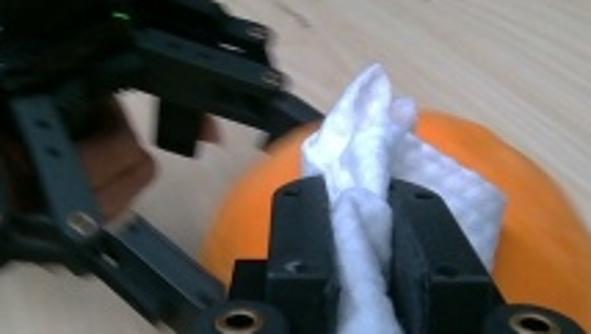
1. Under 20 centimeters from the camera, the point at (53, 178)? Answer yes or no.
Yes.
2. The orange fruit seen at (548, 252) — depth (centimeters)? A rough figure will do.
12 centimeters from the camera.
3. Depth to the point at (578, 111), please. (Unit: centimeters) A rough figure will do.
Depth: 32 centimeters.
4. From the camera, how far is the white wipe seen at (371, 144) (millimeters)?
That's 113 millimeters.
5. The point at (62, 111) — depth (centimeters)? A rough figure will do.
It's 17 centimeters away.
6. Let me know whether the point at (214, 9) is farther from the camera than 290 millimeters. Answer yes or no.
No.
